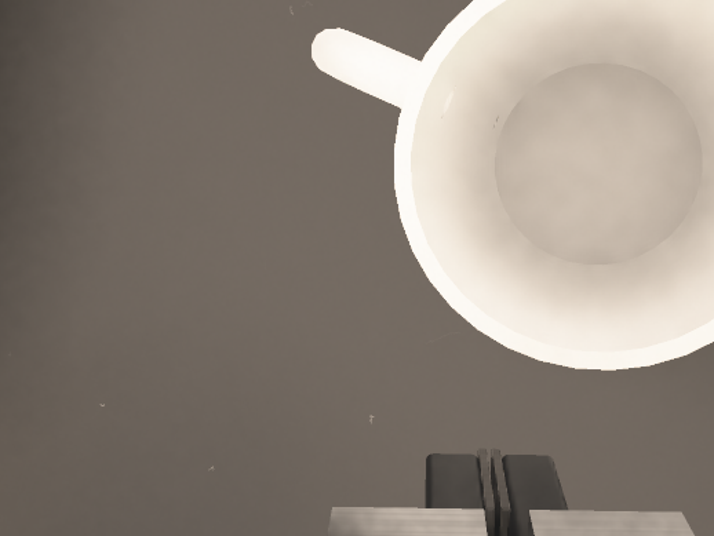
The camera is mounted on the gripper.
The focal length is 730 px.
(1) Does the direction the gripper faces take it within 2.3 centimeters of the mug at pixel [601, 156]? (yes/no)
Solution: no
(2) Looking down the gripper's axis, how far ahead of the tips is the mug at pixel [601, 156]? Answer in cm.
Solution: Around 12.5 centimeters forward.
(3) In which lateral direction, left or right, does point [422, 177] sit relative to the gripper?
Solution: I'm going with left.
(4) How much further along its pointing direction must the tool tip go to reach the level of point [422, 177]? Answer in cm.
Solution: It's 3.6 centimeters.
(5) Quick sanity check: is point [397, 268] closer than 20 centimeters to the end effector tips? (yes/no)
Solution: yes
